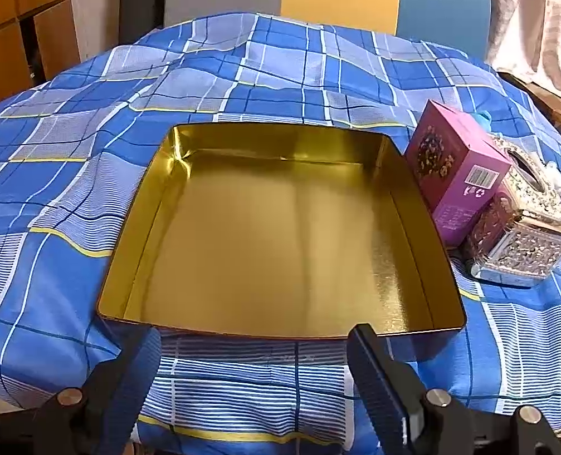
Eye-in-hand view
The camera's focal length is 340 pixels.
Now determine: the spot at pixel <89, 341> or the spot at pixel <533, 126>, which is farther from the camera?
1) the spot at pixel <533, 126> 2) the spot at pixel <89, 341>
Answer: 1) the spot at pixel <533, 126>
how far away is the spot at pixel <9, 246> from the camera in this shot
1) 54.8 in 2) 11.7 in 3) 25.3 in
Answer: 2) 11.7 in
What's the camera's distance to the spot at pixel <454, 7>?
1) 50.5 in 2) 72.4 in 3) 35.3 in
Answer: 3) 35.3 in
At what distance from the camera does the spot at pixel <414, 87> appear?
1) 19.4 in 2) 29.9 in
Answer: 2) 29.9 in
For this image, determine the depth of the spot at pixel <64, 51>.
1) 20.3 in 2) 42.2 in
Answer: 2) 42.2 in
